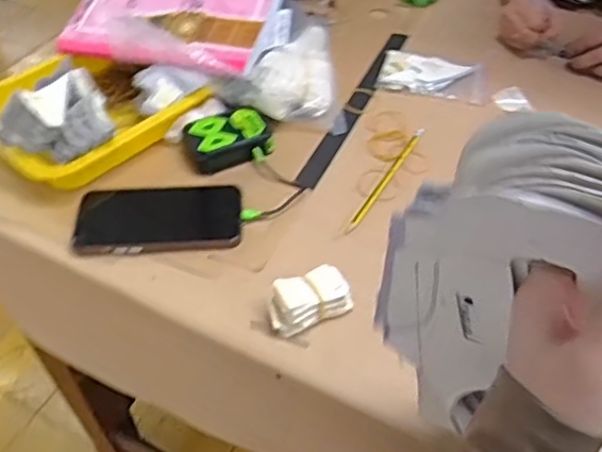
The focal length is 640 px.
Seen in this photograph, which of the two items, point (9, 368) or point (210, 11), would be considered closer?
point (210, 11)

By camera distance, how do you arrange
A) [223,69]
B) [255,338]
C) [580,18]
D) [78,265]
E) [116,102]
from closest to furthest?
[255,338], [78,265], [223,69], [116,102], [580,18]

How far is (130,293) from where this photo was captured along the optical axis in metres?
0.59

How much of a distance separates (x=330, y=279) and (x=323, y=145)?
20.3 centimetres

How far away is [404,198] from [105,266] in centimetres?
30.2

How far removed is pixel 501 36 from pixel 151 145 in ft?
1.55

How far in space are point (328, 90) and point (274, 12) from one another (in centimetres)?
12.0

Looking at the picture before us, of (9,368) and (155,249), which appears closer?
(155,249)

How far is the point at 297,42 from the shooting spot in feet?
2.38

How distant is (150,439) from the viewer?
106.3 centimetres

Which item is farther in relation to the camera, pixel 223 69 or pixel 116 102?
pixel 116 102

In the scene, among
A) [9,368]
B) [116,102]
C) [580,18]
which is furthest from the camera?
[9,368]

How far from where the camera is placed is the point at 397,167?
67.5cm

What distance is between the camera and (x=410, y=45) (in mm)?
851

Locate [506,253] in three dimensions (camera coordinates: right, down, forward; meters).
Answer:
(0.100, 0.013, 0.305)

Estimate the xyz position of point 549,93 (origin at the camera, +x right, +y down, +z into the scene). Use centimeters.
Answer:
(30.0, -16.0, 75.5)

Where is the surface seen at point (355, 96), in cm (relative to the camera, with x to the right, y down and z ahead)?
(6.6, -15.7, 76.4)

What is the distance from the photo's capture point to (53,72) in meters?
0.70

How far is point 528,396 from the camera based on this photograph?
10.84 inches

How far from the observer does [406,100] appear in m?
0.75

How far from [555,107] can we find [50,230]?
0.58 meters

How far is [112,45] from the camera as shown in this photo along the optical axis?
2.341 ft

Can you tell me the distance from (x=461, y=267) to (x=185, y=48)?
468 millimetres
